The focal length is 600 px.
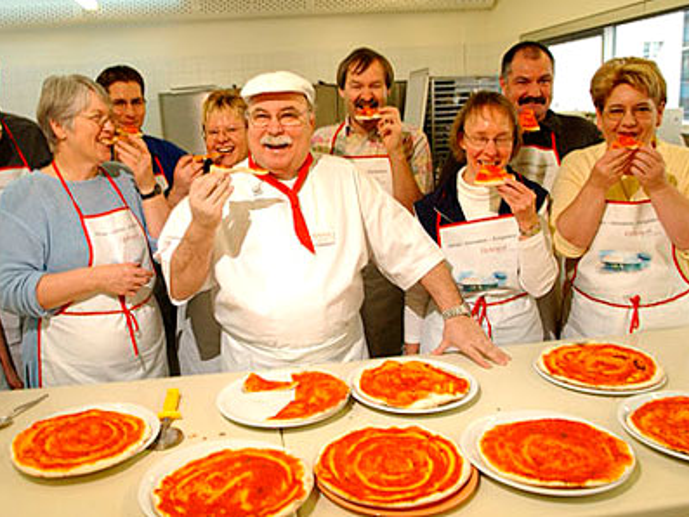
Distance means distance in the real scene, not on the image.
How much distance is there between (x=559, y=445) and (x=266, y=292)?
104 centimetres

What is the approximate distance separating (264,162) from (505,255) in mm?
1018

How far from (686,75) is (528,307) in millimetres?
4837

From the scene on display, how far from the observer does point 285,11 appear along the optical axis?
6.79 metres

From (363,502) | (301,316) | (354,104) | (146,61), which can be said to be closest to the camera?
(363,502)

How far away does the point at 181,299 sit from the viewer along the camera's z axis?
208 centimetres

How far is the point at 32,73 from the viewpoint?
6.61 metres

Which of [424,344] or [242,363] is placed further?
[424,344]

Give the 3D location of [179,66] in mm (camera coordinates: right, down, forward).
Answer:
(-1967, -2289, 6974)

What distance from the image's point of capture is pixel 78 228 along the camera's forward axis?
207 centimetres

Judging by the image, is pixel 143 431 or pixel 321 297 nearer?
pixel 143 431

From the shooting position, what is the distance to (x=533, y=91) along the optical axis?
3.05 metres

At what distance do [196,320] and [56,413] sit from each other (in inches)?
40.8

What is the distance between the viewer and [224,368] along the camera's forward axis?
2.24m

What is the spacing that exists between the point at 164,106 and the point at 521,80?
4.67 m

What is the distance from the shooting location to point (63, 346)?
2076mm

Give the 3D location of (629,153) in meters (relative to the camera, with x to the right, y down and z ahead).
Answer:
(1.00, -0.37, 2.23)

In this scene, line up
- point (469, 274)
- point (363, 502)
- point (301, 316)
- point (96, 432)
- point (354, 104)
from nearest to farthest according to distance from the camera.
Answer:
point (363, 502), point (96, 432), point (301, 316), point (469, 274), point (354, 104)

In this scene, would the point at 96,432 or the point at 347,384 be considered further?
the point at 347,384

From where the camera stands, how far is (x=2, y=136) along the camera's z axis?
2614 mm

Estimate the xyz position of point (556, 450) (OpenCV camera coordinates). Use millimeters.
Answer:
(467, 427, 1387)

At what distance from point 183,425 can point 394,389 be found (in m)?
0.58

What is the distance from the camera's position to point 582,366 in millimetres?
1837
